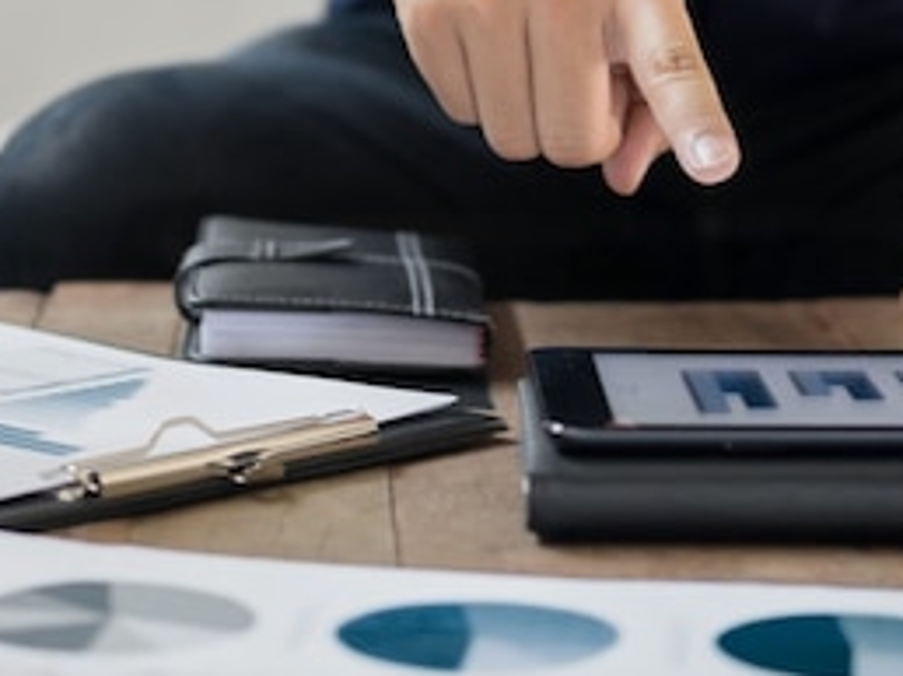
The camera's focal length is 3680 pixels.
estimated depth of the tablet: 1044 mm.
